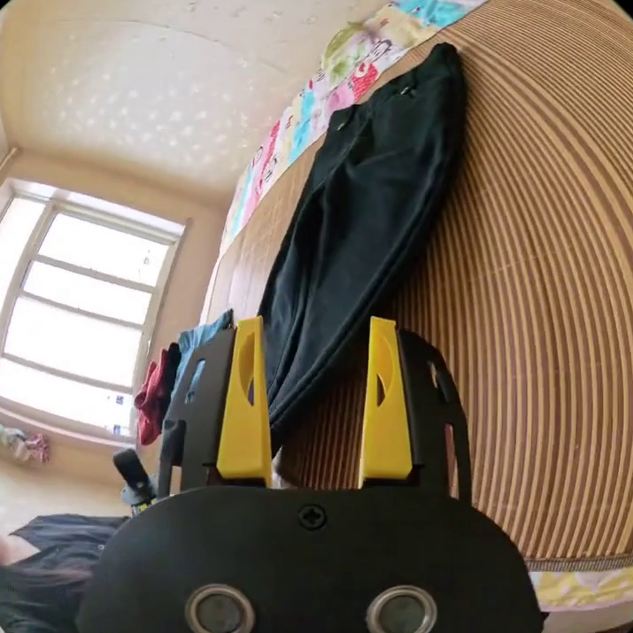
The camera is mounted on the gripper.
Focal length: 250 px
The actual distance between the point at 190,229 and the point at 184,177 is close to 0.43 metres.
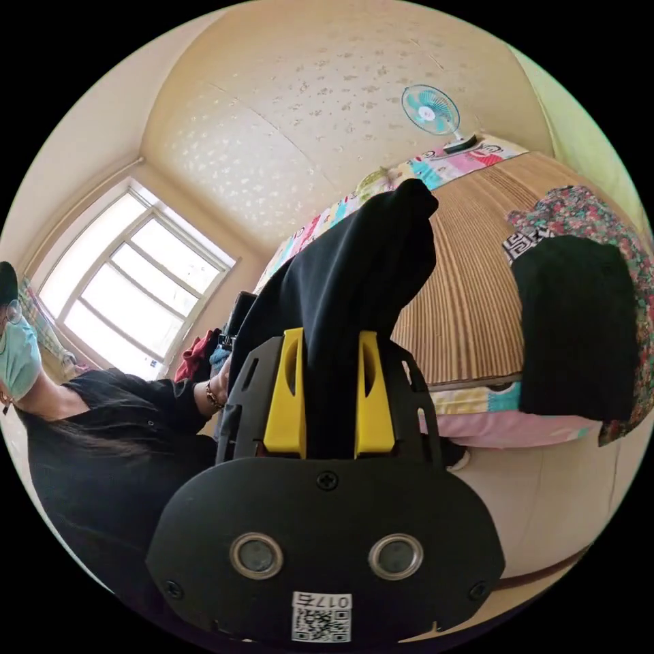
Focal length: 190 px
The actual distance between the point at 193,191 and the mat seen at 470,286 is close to 2.65 metres.
